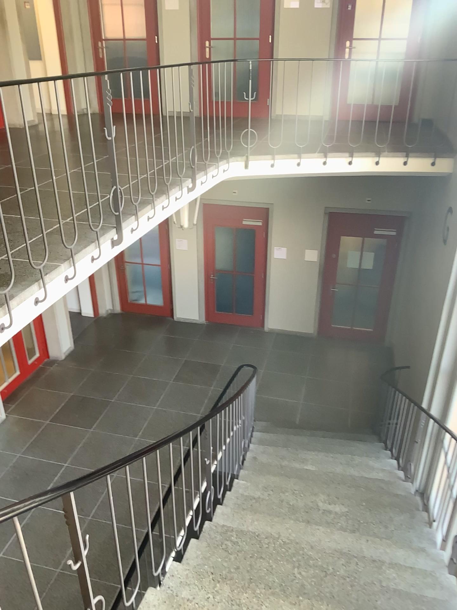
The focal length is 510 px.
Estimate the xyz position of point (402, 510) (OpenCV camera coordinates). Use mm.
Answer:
(1442, 1723, 4234)

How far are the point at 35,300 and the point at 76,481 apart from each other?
3.57ft

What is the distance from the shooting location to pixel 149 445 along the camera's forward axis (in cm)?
245

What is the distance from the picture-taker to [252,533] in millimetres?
3459

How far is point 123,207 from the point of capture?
3.46 metres

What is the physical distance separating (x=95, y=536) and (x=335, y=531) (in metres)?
2.17

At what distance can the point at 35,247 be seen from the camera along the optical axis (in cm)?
264

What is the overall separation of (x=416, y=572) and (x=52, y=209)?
3.03 metres

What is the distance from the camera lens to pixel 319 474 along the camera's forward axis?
4.89 m

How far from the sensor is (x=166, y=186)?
398 cm

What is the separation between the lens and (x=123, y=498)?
85.0 inches

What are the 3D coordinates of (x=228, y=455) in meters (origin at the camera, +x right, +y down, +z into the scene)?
(-0.01, 1.38, 4.60)

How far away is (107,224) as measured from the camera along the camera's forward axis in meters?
3.31

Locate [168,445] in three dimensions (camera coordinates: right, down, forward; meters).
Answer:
(-0.31, 0.74, 2.64)

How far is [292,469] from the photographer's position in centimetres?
494

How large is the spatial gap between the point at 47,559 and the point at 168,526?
1.18m
